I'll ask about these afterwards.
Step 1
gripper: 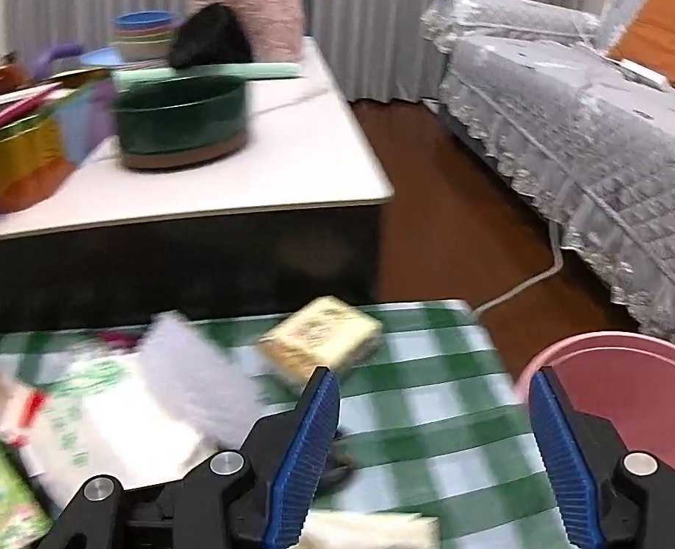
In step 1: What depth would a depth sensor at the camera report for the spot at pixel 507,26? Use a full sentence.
The distance from the camera to the spot at pixel 507,26 is 142.5 cm.

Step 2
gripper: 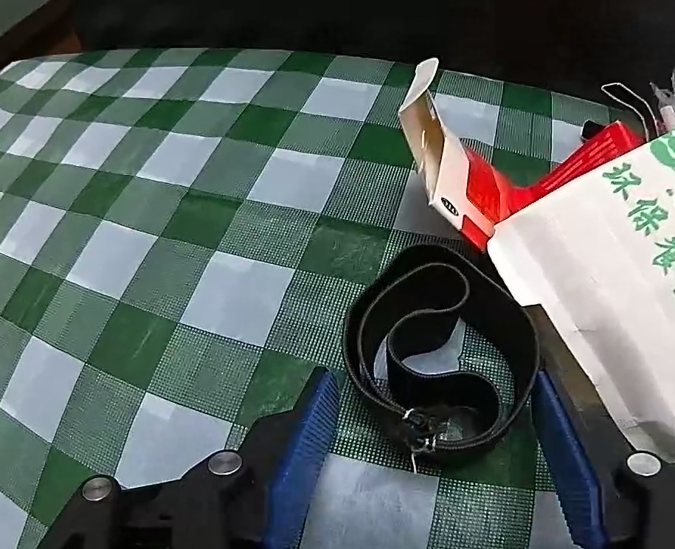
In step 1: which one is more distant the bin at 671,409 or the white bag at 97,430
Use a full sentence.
Checking the bin at 671,409 against the white bag at 97,430, the farther from the camera turns out to be the bin.

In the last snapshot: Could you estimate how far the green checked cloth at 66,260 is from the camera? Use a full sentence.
Relative to the camera, the green checked cloth at 66,260 sits at a depth of 16.5 cm.

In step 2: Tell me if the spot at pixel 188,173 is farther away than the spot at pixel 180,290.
yes

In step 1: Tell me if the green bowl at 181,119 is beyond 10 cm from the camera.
yes

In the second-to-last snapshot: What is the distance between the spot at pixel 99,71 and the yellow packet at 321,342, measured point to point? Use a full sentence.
The distance of the spot at pixel 99,71 from the yellow packet at 321,342 is about 44.3 cm.

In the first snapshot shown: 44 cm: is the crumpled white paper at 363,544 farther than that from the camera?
no

